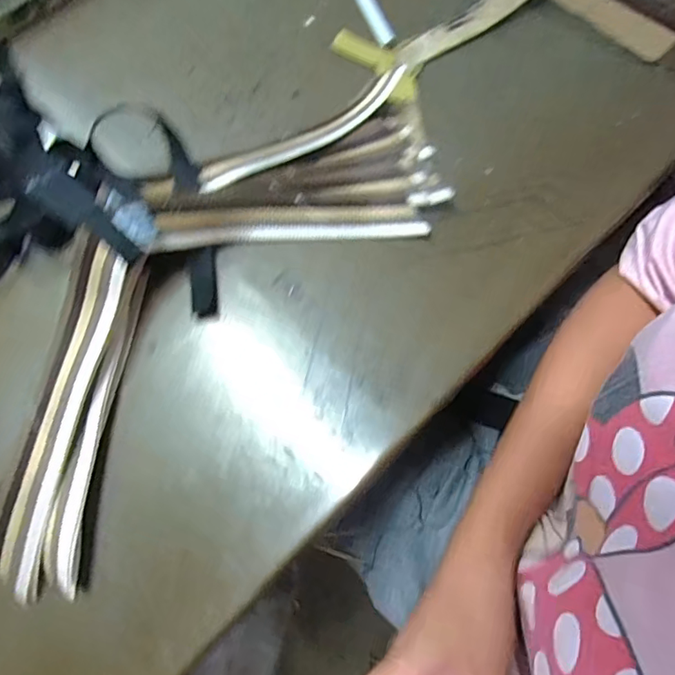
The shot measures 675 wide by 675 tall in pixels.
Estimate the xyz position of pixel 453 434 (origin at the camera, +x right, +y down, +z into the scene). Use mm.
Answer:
(105, 87, 456)

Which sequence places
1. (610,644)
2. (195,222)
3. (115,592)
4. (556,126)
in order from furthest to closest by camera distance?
1. (556,126)
2. (195,222)
3. (115,592)
4. (610,644)

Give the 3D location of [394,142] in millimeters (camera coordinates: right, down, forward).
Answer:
(41, -139, 357)

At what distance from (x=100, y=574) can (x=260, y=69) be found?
0.37 m

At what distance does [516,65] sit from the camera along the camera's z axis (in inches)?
15.27

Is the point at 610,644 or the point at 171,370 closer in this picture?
the point at 610,644

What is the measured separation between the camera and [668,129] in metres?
0.37

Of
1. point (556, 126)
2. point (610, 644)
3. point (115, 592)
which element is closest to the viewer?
point (610, 644)

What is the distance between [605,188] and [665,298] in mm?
99

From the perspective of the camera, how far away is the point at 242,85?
0.40 meters

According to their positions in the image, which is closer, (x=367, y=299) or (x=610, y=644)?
(x=610, y=644)

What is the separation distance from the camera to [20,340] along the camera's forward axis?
0.34 metres

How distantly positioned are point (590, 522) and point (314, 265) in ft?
0.74

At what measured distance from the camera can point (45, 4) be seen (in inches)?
16.21

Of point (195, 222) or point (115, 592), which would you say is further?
point (195, 222)

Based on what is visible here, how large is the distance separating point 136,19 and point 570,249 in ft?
1.27

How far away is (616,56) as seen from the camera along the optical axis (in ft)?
1.28

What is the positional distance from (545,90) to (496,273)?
0.16m

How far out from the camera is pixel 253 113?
15.30 inches

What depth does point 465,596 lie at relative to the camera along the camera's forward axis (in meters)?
0.27

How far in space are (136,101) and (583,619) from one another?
0.44 meters

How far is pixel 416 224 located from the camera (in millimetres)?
349

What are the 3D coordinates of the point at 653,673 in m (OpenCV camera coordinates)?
(0.110, 0.116, 0.176)
